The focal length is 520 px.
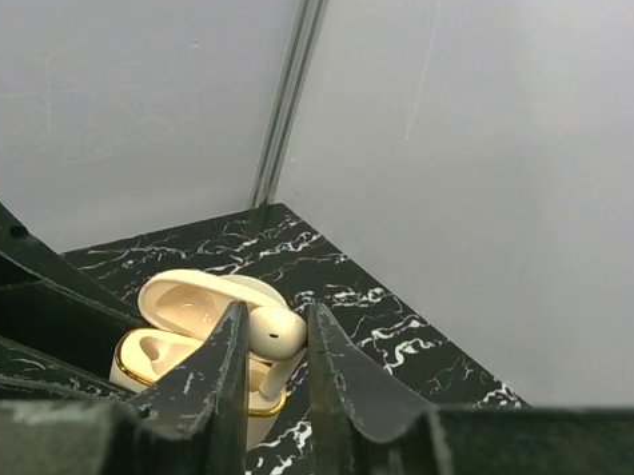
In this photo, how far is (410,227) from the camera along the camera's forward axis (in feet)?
2.635

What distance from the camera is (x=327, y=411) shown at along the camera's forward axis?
78 millimetres

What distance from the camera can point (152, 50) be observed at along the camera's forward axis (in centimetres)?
68.0

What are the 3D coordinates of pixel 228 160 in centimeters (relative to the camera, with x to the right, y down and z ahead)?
(-15.1, -13.1, 88.8)

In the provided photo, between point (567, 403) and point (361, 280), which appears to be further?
point (361, 280)

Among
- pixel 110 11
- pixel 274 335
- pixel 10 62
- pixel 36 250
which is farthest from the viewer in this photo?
pixel 110 11

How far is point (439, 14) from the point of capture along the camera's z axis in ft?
2.267

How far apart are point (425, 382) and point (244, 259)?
32.1 cm

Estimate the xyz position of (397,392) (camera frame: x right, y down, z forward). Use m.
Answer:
(0.013, 0.025, 0.085)

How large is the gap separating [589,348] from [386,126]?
1.326 feet

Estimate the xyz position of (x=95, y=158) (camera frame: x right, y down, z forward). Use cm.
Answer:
(-30.7, -11.0, 70.7)

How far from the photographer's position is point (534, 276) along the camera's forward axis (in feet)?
2.251

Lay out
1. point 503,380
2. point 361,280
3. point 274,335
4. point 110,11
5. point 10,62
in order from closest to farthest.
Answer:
1. point 274,335
2. point 10,62
3. point 110,11
4. point 503,380
5. point 361,280

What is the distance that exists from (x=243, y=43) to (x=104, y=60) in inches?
8.52

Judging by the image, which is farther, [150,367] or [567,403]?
[567,403]

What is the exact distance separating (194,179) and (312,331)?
2.532 feet

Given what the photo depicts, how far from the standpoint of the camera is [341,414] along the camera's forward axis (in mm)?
73

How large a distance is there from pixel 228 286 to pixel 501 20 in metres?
0.602

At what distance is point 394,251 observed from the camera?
834mm

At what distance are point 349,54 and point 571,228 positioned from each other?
0.406 m

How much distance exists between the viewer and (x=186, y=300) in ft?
0.544

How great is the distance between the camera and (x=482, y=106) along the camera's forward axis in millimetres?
682

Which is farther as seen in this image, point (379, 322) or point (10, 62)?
point (379, 322)
